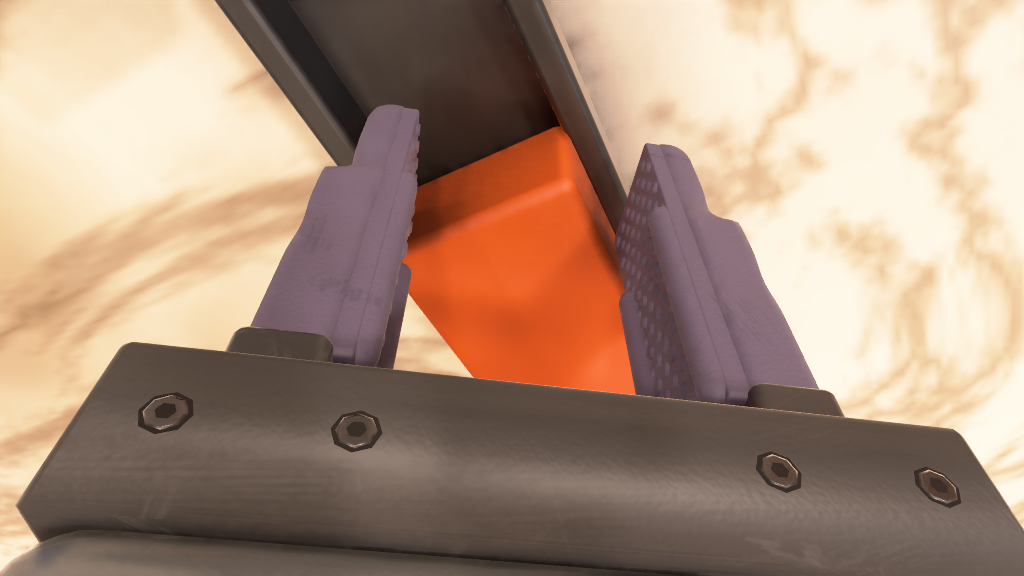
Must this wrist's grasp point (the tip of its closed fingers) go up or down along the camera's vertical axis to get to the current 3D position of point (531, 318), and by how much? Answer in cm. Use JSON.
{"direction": "down", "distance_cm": 3.4}

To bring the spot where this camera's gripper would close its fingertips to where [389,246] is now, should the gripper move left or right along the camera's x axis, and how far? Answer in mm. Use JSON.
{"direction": "left", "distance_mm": 22}

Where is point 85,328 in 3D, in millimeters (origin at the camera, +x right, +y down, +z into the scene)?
(-167, 16, 249)

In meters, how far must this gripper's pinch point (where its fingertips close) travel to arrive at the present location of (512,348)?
0.046

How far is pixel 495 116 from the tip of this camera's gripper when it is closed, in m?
0.029

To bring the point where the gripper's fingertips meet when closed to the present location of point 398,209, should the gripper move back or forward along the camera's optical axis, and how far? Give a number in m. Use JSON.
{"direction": "back", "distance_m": 0.042}

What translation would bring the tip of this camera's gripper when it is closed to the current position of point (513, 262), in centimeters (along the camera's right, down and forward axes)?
(-0.3, 2.0, -0.1)

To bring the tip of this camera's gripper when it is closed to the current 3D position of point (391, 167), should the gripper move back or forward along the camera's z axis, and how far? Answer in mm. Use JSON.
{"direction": "back", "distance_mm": 32}

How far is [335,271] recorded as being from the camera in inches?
3.65

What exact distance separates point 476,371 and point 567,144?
0.216 ft

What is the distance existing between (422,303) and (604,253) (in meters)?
0.047

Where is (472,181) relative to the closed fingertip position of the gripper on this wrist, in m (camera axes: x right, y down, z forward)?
(-0.013, 0.000, 0.005)

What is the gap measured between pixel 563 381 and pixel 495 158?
0.210ft

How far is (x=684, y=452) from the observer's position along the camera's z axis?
6.6 cm

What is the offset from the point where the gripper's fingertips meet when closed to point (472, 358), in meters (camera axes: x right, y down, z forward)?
(-0.014, 0.045, 0.020)

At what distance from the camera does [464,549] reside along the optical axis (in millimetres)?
55

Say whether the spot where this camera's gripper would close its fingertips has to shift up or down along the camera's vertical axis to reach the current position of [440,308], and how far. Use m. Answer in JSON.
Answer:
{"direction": "down", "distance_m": 0.031}

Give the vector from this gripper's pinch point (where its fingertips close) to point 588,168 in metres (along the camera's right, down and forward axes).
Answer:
(0.017, -0.004, 0.010)

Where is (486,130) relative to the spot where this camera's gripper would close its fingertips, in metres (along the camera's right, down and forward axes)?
(-0.010, -0.017, 0.023)

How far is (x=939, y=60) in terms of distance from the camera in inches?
7.02
